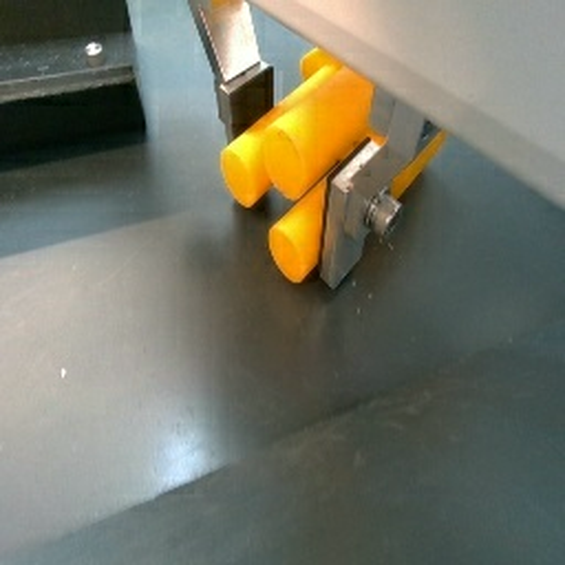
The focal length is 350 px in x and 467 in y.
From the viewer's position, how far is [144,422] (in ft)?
0.366

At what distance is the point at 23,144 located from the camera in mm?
164

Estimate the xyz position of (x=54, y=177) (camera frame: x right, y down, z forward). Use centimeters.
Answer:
(-10.6, -3.8, 16.3)

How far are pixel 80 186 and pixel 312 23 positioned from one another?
129mm

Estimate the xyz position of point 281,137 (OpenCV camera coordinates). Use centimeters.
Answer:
(0.2, -3.7, 11.7)

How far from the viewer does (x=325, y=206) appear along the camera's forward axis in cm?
12.1

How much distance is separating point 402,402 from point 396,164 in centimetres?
5.3

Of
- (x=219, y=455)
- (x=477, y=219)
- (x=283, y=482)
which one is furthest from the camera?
(x=477, y=219)

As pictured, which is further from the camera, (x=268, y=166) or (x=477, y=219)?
(x=477, y=219)

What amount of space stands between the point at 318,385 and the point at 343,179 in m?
0.053

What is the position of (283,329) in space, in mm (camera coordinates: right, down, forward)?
(3, 13, 130)

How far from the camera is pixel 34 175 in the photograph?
0.163m

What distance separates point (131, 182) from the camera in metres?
0.164

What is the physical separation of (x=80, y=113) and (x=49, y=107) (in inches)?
0.52

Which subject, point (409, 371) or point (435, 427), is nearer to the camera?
point (435, 427)

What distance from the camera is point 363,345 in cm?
12.9

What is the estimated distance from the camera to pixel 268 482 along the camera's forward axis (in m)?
0.088

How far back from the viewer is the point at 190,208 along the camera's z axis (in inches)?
6.20

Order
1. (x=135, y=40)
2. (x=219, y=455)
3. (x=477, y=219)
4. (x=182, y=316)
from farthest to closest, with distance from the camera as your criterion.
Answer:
(x=135, y=40) → (x=477, y=219) → (x=182, y=316) → (x=219, y=455)

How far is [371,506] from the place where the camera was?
0.074 metres

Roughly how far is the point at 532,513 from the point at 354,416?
0.149 feet

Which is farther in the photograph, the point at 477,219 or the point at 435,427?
the point at 477,219

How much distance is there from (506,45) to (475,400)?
7.1 cm
